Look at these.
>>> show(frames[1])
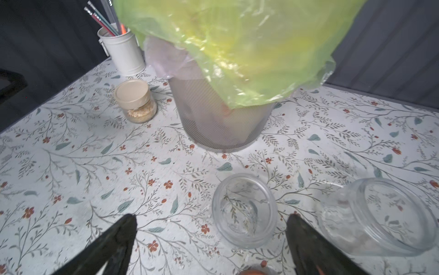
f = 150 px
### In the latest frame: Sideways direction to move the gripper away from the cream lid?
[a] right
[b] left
a

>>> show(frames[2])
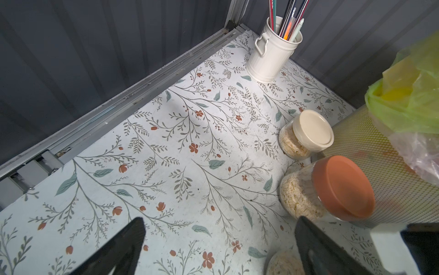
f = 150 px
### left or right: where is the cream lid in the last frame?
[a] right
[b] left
a

